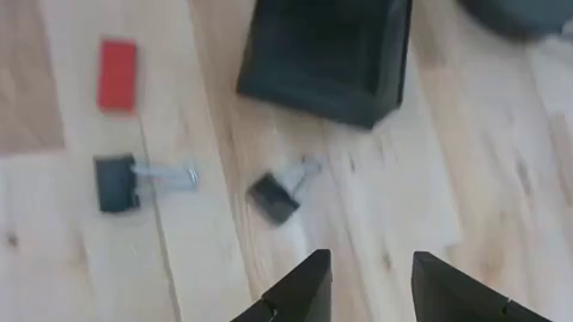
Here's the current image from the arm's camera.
The red block sideways from the fingers: how far in mm? Best guess: 152 mm to the left.
What advance is still needed to bring the fingertips level with the red block in mm? The red block is 170 mm ahead.
Operator here: in the gripper camera, should I jog up or down to aim at the red block? Up from the camera's view.
